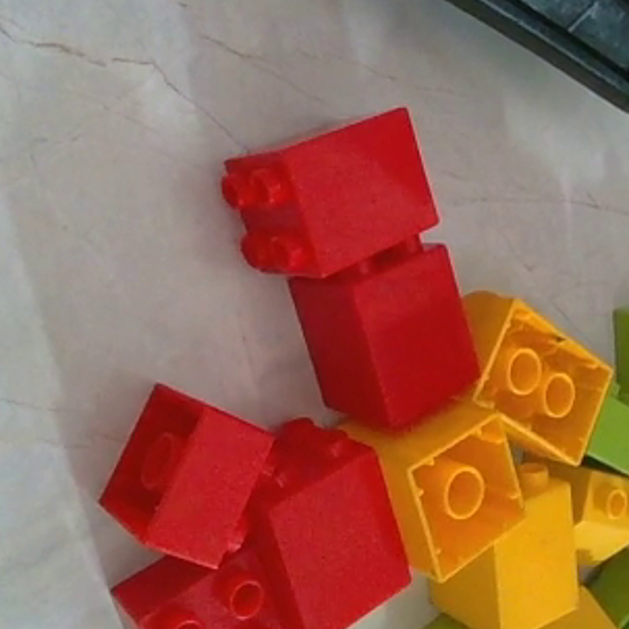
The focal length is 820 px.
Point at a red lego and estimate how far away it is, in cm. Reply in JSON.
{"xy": [192, 466], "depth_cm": 17.4}
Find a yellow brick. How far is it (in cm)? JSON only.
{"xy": [517, 586], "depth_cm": 22.6}
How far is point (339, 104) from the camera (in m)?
0.231
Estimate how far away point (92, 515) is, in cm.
19.3
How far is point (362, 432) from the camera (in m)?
0.214
